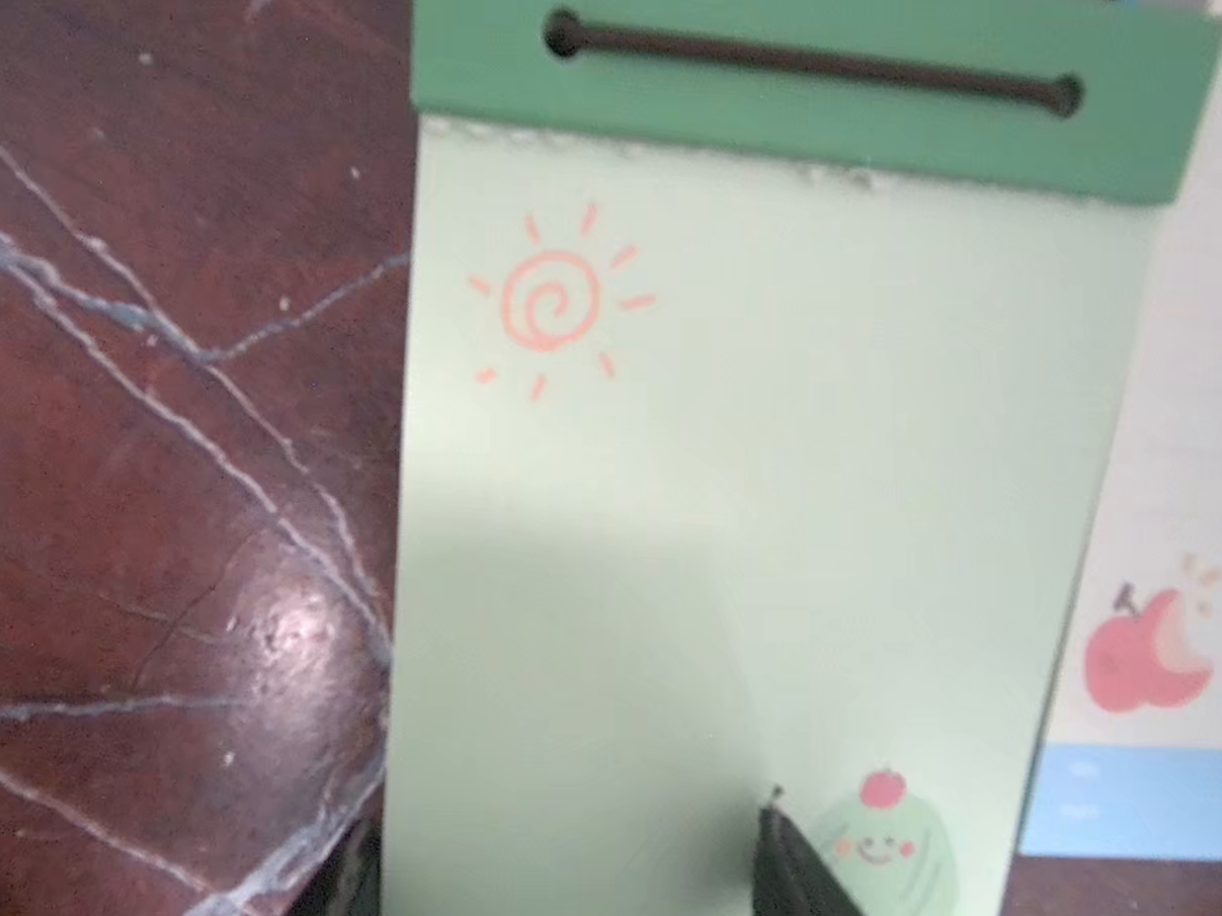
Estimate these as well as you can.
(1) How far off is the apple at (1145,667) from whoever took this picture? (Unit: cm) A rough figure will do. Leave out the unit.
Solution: 10
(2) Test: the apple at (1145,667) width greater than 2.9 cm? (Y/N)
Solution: N
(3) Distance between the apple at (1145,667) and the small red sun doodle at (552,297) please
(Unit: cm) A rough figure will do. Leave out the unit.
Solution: 10
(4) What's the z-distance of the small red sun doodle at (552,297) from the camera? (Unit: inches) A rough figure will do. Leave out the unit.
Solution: 3
